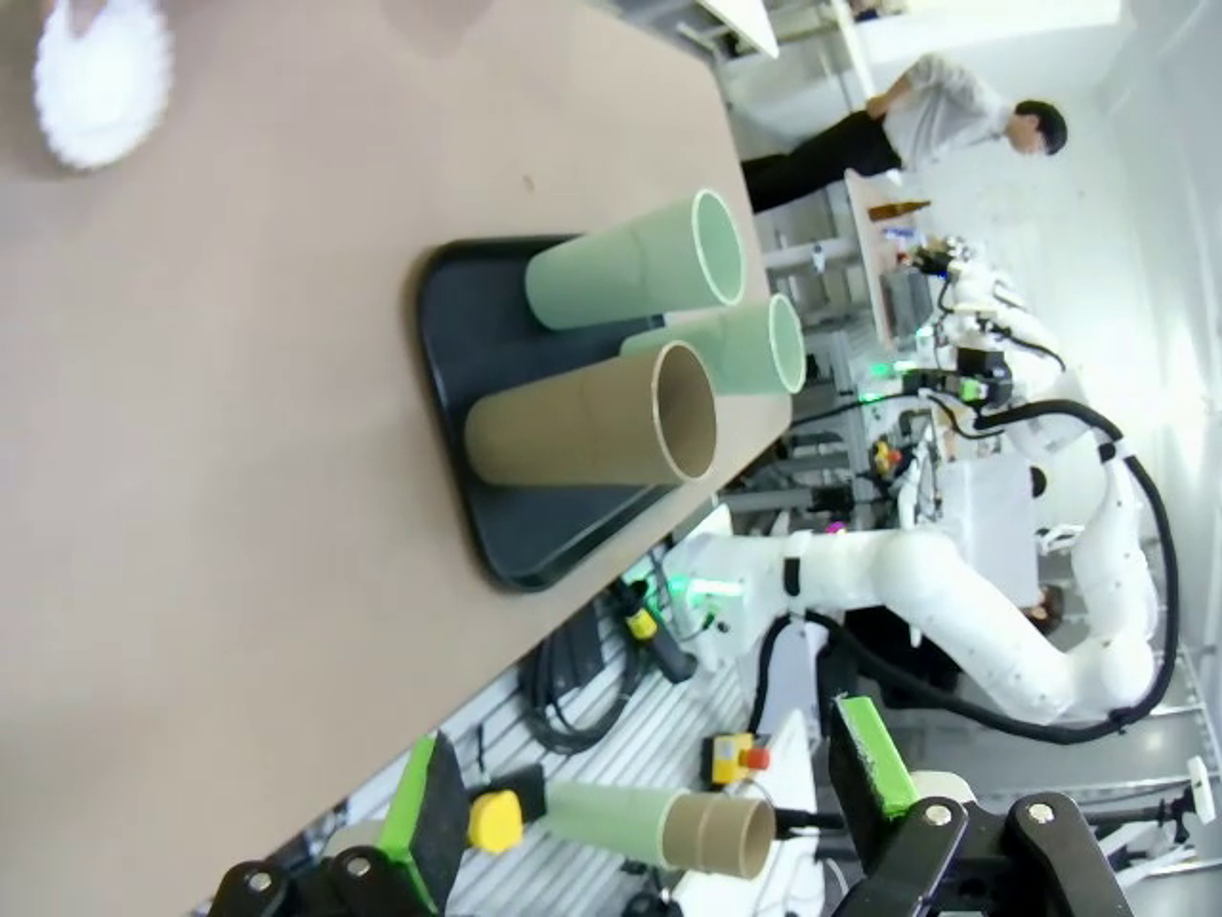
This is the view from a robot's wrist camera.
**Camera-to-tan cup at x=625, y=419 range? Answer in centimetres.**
39.2 cm.

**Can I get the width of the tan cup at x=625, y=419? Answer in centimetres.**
7.1 cm.

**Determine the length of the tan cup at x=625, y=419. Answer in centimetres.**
16.8 cm.

